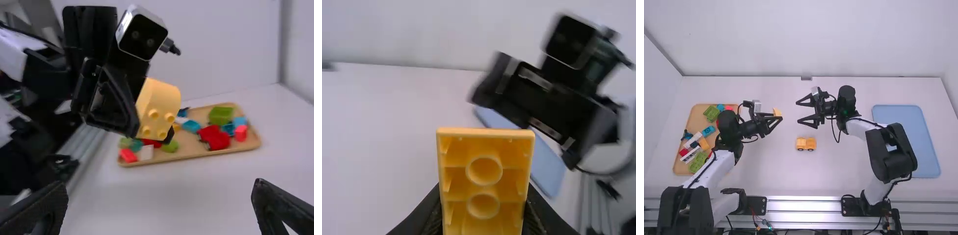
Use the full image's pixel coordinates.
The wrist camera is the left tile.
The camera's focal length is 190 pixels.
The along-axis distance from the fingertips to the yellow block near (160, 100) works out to 7.7 cm.
